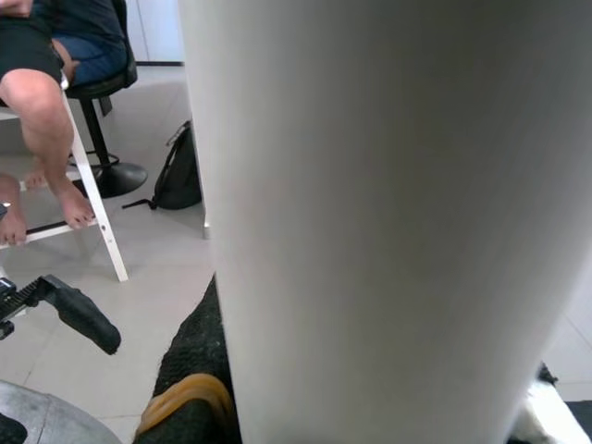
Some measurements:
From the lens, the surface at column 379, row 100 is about 0.044 m away.
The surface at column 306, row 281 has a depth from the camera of 0.050 m.
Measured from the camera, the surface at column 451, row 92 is 0.043 m away.
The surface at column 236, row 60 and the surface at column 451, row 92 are 0.026 m apart.
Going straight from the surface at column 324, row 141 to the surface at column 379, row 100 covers 0.008 m.
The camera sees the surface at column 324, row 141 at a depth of 0.046 m.
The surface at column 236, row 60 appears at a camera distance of 0.045 m.
